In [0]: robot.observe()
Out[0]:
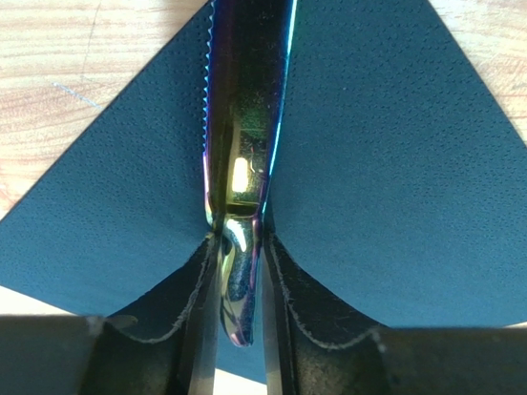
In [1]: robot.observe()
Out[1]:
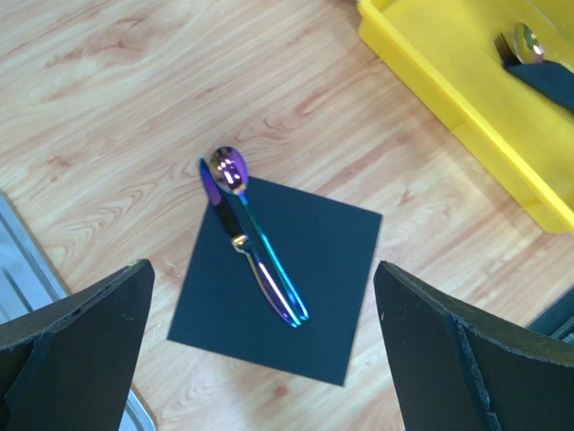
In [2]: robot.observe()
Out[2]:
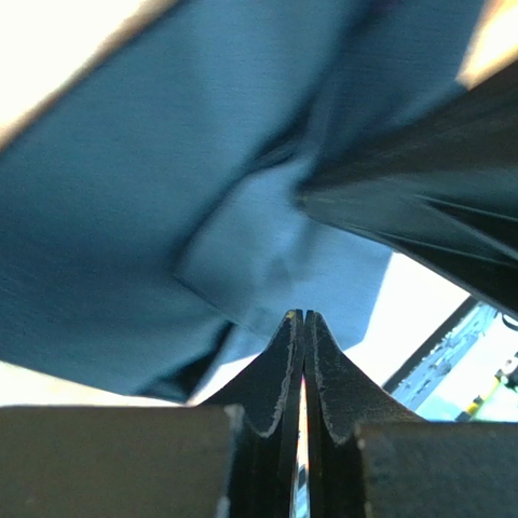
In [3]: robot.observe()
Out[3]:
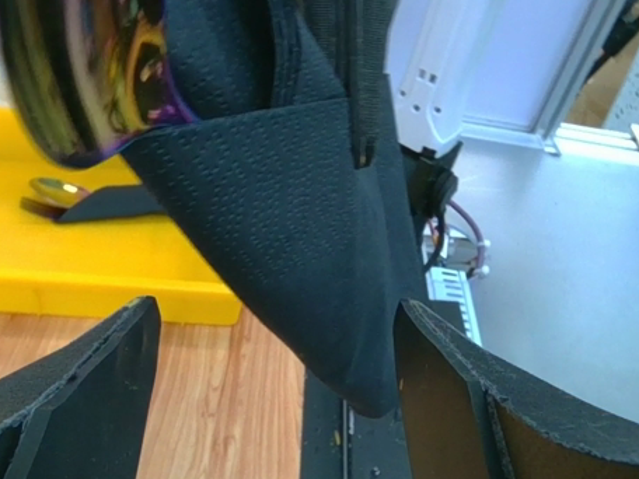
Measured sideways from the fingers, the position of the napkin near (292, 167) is 0.3 centimeters right.
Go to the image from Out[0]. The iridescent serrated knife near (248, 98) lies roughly 6.3 centimeters from the fingertips.
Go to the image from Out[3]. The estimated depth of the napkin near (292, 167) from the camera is 11.0 centimeters.
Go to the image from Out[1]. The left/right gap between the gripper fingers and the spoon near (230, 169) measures 4.0 centimeters left.
